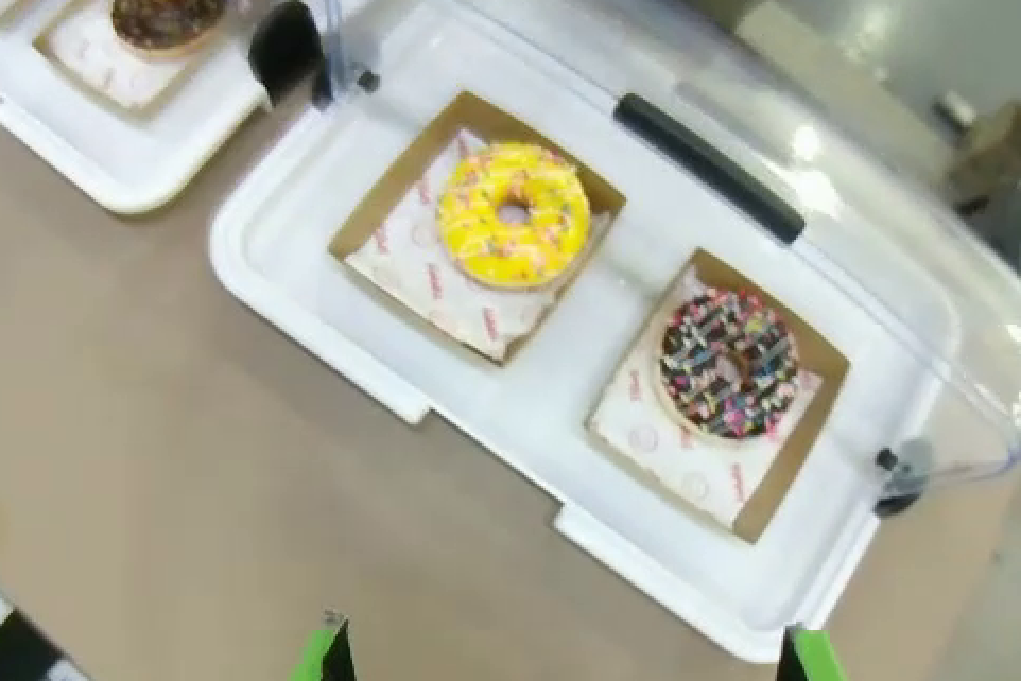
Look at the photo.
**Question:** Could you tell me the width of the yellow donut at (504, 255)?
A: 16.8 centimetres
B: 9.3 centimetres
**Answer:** B

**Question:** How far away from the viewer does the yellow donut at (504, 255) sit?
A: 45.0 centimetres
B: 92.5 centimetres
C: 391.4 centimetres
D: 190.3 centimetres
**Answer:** A

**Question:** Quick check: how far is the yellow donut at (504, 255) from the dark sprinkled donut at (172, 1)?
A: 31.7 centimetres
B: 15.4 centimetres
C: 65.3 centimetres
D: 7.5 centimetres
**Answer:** A

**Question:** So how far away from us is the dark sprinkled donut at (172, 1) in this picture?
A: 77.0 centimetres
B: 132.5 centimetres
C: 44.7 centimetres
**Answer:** C

